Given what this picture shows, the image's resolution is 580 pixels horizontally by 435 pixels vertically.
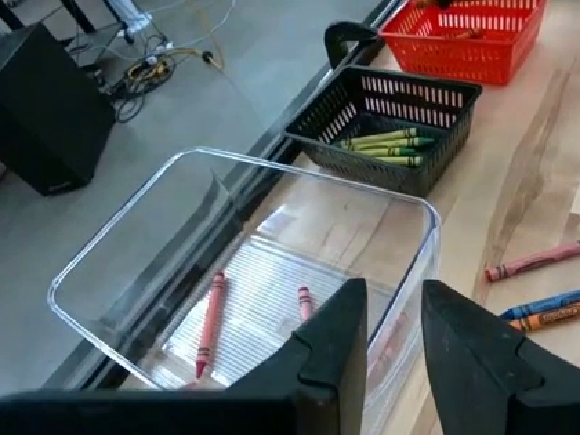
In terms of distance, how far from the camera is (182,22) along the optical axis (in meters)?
3.298

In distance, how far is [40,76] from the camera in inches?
86.87

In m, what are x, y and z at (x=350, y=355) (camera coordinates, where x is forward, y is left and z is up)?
(0.068, -0.009, -0.021)

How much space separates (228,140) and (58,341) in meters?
1.056

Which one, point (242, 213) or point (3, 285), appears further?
point (3, 285)

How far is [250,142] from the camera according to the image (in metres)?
2.059

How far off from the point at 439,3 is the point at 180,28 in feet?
10.318

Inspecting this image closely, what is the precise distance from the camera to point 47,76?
2.245 metres

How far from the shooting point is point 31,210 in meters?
2.361

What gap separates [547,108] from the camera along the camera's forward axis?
0.390m

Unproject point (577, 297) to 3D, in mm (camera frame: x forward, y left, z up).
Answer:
(268, -189, -53)

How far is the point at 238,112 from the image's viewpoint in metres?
2.266

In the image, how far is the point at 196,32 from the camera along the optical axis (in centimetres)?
310.8

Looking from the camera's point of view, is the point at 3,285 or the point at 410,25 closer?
the point at 410,25

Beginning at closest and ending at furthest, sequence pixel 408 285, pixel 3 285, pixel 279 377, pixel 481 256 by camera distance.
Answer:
1. pixel 279 377
2. pixel 408 285
3. pixel 481 256
4. pixel 3 285

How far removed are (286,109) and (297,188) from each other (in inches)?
68.60

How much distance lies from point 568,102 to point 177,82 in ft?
8.506
